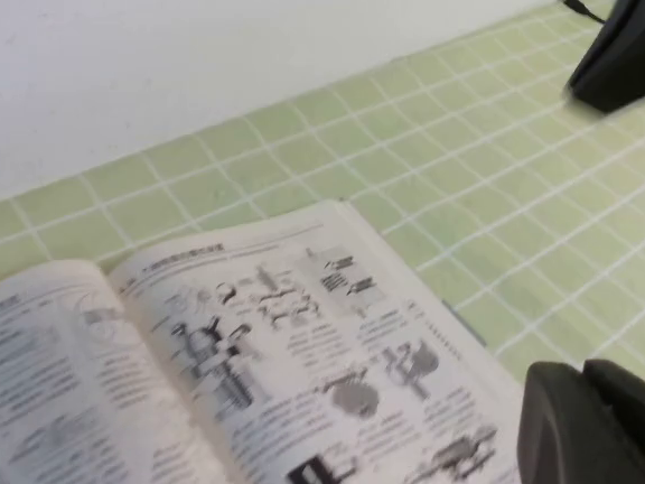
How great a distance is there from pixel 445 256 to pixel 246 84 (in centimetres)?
21.8

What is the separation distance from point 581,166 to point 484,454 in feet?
1.166

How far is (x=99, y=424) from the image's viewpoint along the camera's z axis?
337 millimetres

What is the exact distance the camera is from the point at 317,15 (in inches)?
22.45

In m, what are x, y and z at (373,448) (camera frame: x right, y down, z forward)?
(0.028, 0.114, 0.375)

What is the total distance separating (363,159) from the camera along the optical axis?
1.942 ft

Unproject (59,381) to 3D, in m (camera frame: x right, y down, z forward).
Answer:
(-0.136, 0.072, 0.350)

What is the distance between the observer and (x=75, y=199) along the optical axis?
48.7 centimetres

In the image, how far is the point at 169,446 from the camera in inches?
13.15

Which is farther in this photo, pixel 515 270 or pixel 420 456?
pixel 515 270

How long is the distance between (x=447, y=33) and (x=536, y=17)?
0.656 feet

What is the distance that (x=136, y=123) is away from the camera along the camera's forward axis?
510 mm

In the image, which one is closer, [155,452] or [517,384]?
[155,452]

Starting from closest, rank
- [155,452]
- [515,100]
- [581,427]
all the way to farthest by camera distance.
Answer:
[581,427]
[155,452]
[515,100]

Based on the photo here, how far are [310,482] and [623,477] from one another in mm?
294

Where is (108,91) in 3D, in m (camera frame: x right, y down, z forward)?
(-0.149, -0.105, 0.470)

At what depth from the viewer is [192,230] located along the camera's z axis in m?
0.489

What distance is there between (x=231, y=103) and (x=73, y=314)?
0.257m

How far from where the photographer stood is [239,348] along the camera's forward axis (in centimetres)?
40.1

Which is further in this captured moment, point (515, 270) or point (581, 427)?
point (515, 270)

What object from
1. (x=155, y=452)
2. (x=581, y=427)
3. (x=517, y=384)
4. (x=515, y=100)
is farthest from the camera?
(x=515, y=100)

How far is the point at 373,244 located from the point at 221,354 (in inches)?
6.47

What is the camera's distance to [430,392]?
0.416 metres
